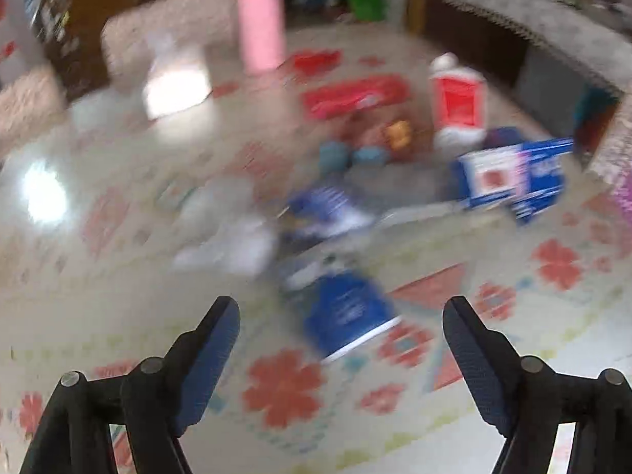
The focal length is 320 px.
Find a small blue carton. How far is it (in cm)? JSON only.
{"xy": [350, 311], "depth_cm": 19.1}
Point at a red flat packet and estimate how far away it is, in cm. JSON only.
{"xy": [355, 96], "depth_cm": 36.7}
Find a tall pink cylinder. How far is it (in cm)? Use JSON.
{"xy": [260, 29], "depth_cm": 41.0}
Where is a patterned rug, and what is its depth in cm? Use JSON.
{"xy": [283, 387], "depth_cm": 18.2}
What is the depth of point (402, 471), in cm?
14.4
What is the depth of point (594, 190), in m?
0.297
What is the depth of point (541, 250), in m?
0.246
